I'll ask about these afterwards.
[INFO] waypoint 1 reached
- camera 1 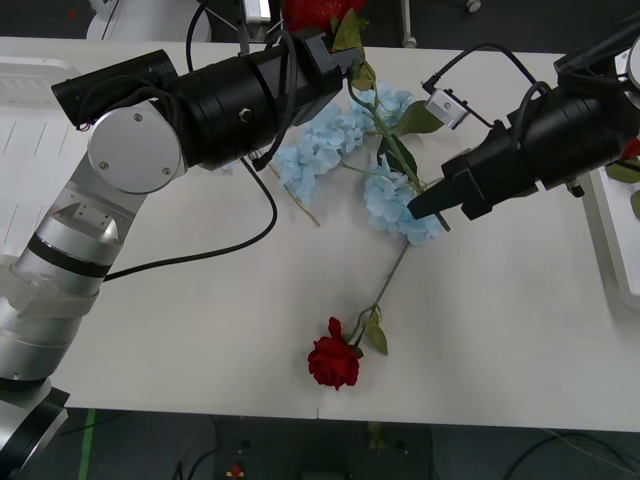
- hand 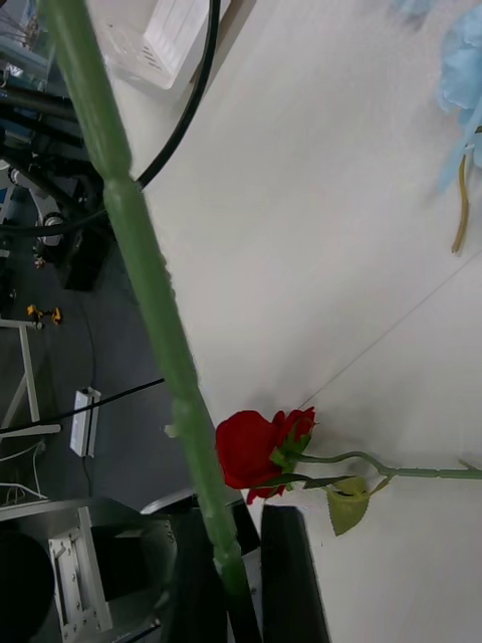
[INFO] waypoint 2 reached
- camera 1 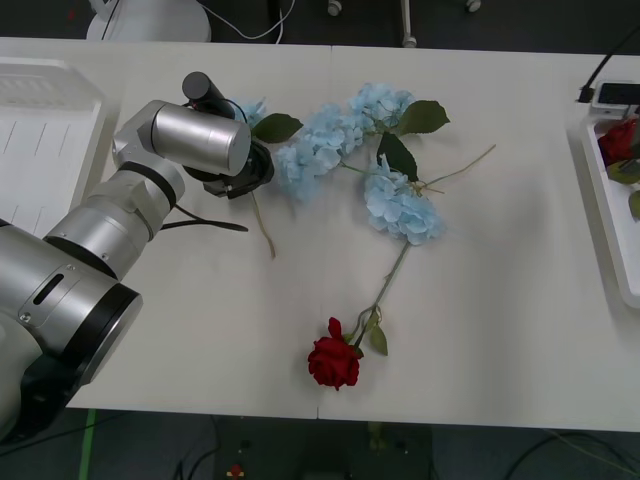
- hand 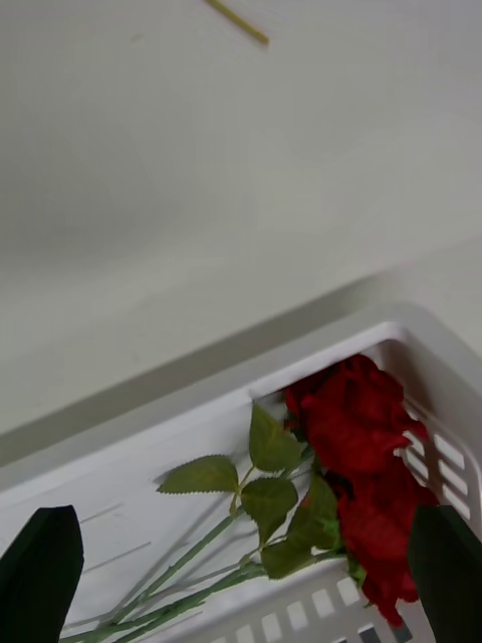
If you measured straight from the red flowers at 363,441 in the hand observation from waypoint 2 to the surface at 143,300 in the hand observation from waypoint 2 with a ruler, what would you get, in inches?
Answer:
That's roughly 5.9 inches.
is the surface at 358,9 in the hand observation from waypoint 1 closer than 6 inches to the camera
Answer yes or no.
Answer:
No
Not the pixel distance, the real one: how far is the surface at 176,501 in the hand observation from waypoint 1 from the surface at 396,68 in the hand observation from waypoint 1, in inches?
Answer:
They're about 26.4 inches apart.
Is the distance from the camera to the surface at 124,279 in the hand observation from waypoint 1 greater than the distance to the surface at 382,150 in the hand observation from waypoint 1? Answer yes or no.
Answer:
Yes
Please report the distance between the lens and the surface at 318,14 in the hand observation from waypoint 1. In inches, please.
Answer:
The depth is 15.8 inches.
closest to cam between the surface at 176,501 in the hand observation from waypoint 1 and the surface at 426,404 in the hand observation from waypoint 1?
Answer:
Closer: the surface at 426,404 in the hand observation from waypoint 1
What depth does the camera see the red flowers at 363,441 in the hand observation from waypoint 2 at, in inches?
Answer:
It's 8.7 inches away.
